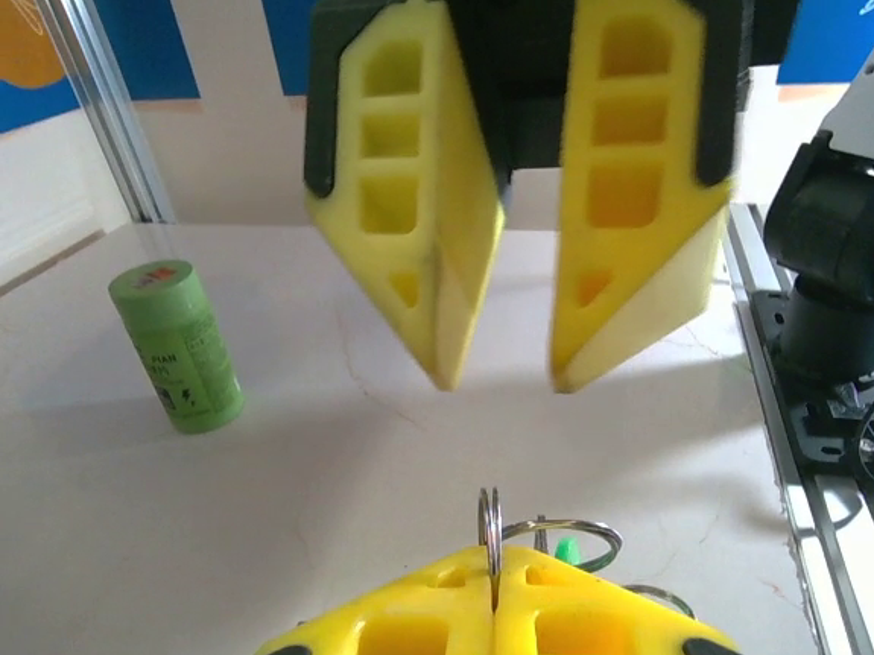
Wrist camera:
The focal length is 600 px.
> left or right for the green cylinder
The side of the gripper that the green cylinder is on is the left.
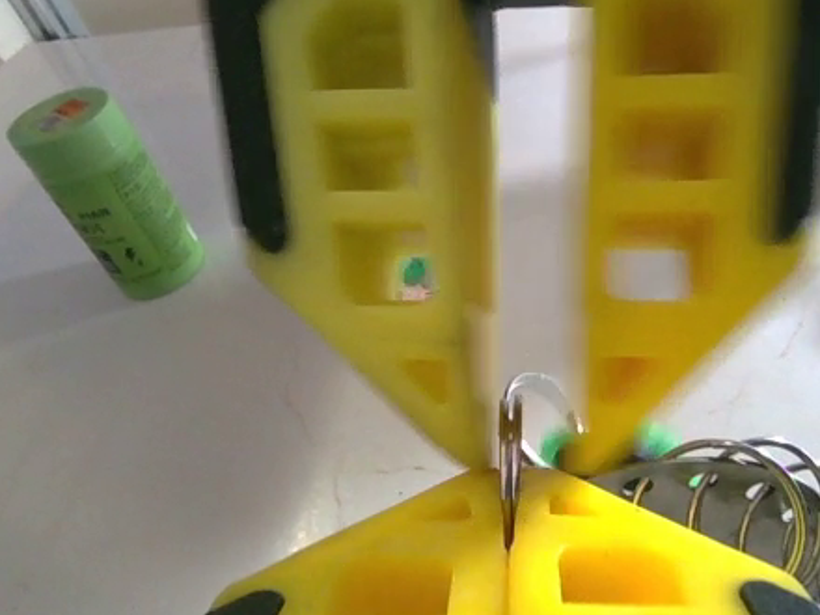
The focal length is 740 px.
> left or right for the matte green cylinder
The side of the gripper that the matte green cylinder is on is the left.
